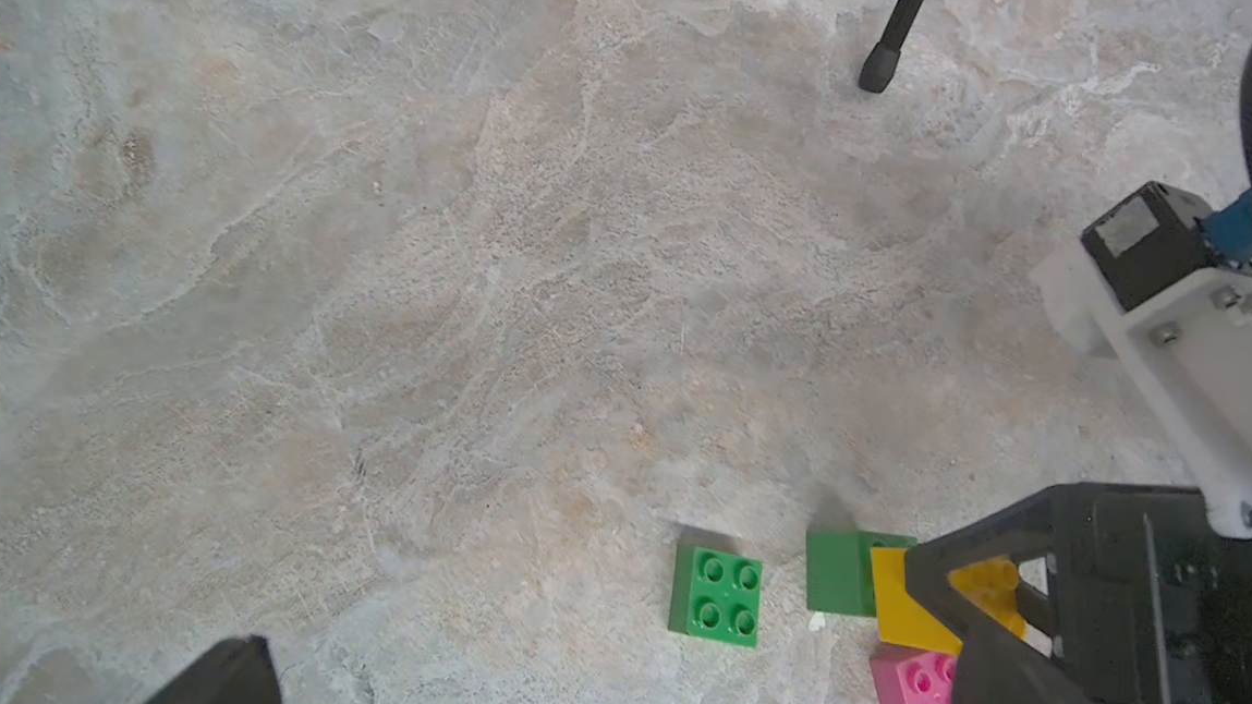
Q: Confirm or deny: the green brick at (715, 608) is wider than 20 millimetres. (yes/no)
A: Yes
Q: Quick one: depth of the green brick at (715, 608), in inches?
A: Roughly 11.6 inches
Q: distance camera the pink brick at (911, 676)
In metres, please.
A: Roughly 0.308 metres
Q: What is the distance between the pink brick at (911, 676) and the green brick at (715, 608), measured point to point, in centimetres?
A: Roughly 9.3 centimetres
